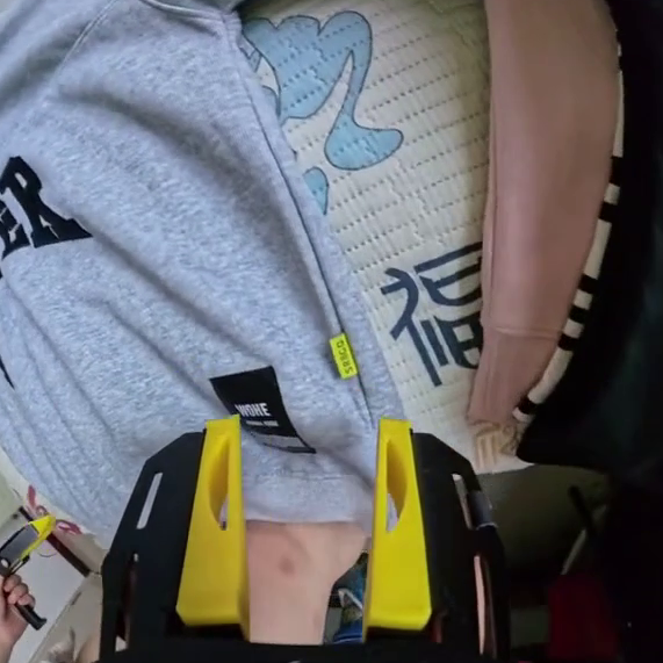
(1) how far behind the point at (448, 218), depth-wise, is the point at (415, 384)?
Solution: 47 mm
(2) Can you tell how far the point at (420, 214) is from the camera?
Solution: 201 mm
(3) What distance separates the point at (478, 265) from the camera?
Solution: 207 mm
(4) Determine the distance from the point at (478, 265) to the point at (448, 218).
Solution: 36 mm
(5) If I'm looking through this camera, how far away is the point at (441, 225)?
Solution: 201 mm
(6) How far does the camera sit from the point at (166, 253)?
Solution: 203 mm
